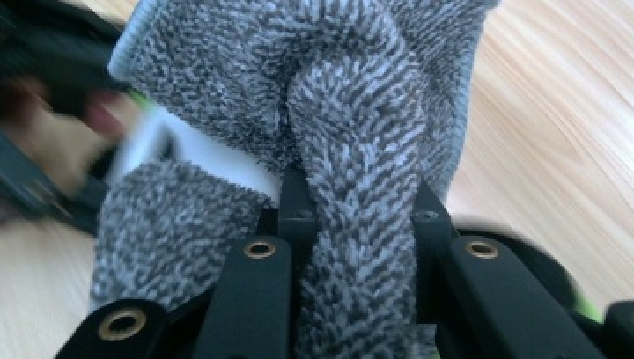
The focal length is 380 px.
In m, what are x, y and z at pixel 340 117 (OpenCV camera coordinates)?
(0.005, -0.013, 0.080)

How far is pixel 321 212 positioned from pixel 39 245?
22.3 cm

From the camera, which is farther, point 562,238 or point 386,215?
point 562,238

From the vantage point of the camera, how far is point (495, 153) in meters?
0.222

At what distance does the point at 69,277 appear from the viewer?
0.218 m

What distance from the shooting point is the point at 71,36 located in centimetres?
17.1

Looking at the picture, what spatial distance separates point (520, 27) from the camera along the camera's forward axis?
250 millimetres

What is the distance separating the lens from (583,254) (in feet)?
0.659

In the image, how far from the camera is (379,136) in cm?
8.0

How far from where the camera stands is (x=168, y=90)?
0.091 meters

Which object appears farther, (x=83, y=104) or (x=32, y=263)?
(x=32, y=263)

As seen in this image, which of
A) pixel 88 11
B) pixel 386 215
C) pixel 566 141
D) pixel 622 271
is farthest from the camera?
pixel 566 141

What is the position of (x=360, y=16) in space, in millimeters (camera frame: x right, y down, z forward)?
(9, -34, 79)

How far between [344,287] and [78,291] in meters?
0.203

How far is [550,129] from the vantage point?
225mm

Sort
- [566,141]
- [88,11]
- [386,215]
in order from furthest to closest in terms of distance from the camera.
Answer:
[566,141] > [88,11] > [386,215]

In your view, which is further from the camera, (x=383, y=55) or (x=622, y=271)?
(x=622, y=271)

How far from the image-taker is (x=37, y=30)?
0.164 metres

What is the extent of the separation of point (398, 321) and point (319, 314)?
1.5 cm

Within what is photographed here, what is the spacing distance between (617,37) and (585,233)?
0.135m

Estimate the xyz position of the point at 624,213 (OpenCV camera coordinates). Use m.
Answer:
(0.166, 0.018, 0.206)

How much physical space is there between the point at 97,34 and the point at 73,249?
126mm

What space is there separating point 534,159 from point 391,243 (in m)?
0.183
